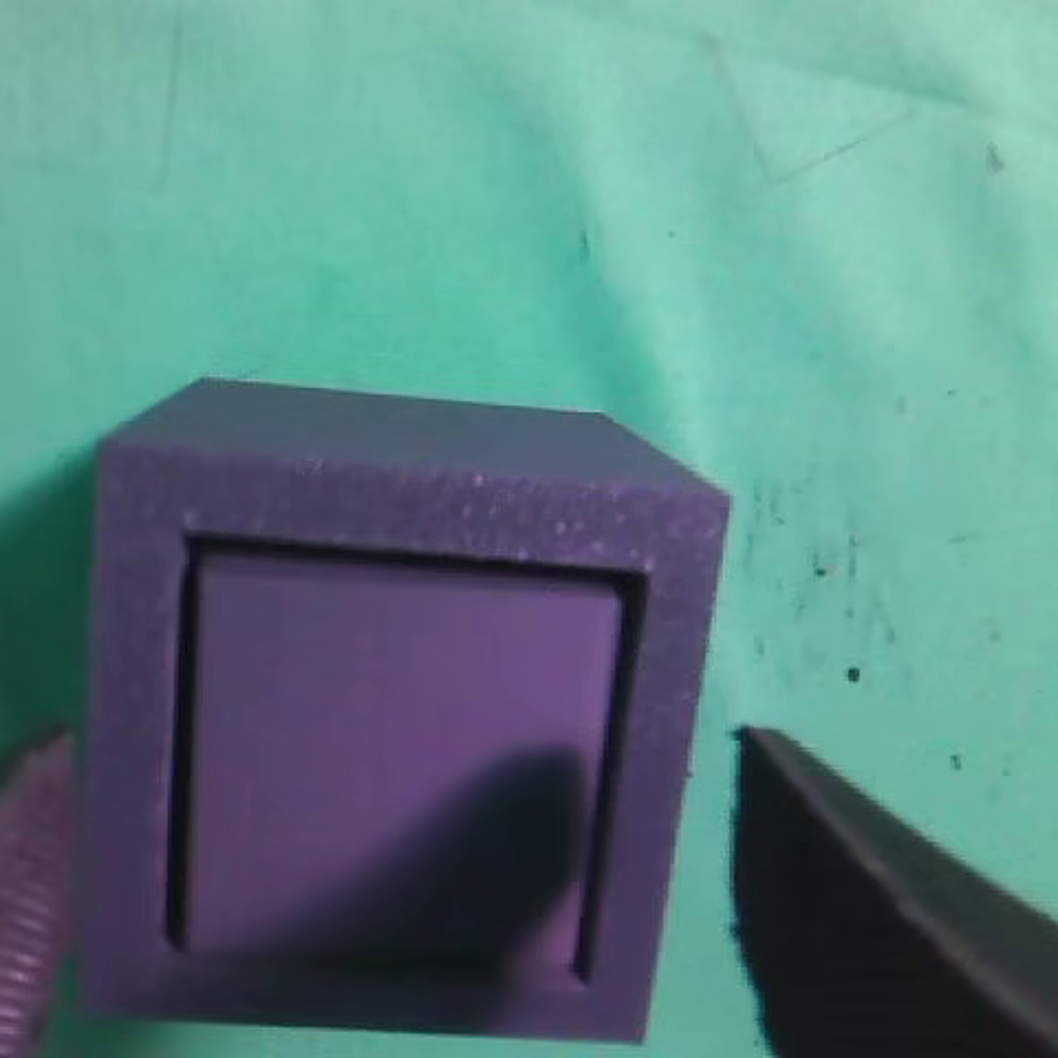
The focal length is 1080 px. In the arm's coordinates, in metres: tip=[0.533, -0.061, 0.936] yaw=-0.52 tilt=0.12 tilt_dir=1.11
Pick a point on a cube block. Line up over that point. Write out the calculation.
Cube block: at (378, 662)
Going straight down, the gripper lands at: (393, 630)
Error right in the image ~ -0.002 m
Error up in the image ~ -0.005 m
Image right, in the arm's axes = (cos(yaw), sin(yaw)) = (cos(-0.52), sin(-0.52)) = (0.868, -0.497)
Image up, in the arm's axes = (-sin(yaw), cos(yaw)) = (0.497, 0.868)
Move = error right * image right + error up * image up = -0.002 * (0.868, -0.497) + (-0.005) * (0.497, 0.868) = (-0.004, -0.003) m
New position = tip + move = (0.533, -0.061) + (-0.004, -0.003) = (0.529, -0.064) m
Distance to move = sqrt((-0.004)**2 + (-0.003)**2) = 0.005 m
Lined up to begin with (within 0.02 m)? 0.005 < 0.02, so yes
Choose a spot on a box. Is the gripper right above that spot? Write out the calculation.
Box: at (402, 750)
Going straight down, the gripper lands at: (393, 630)
Error right in the image ~ 0.001 m
Error up in the image ~ -0.016 m
Image right, in the arm's axes = (cos(yaw), sin(yaw)) = (cos(-0.52), sin(-0.52)) = (0.868, -0.497)
Image up, in the arm's axes = (-sin(yaw), cos(yaw)) = (0.497, 0.868)
Move = error right * image right + error up * image up = 0.001 * (0.868, -0.497) + (-0.016) * (0.497, 0.868) = (-0.007, -0.014) m
New position = tip + move = (0.533, -0.061) + (-0.007, -0.014) = (0.526, -0.075) m
Distance to move = sqrt((-0.007)**2 + (-0.014)**2) = 0.016 m
Lined up (within 0.02 m)? 0.016 < 0.02, so yes
